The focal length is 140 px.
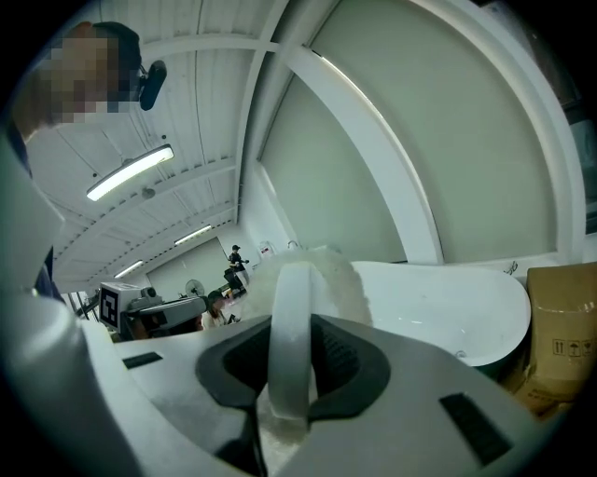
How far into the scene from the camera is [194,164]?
1765mm

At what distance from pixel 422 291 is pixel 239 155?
268.2 centimetres

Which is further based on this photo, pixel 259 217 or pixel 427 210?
pixel 259 217

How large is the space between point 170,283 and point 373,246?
5.528m

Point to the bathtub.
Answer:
(447, 297)

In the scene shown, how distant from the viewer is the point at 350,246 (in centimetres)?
140.8

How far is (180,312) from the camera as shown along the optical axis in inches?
5.58

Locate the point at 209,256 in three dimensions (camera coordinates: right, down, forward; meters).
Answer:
(-2.920, 0.568, 4.234)

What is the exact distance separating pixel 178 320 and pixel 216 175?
117.15 inches

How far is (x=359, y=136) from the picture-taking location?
0.725m

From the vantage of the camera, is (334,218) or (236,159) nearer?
(334,218)

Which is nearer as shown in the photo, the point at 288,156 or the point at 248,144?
the point at 288,156

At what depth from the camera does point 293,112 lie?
3.815ft

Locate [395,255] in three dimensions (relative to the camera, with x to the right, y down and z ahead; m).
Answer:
(0.818, 0.134, 1.025)

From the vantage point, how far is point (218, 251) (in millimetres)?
4398

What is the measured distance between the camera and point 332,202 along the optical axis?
4.417 feet

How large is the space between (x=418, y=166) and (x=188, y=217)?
431.9 centimetres

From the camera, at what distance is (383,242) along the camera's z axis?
1075mm
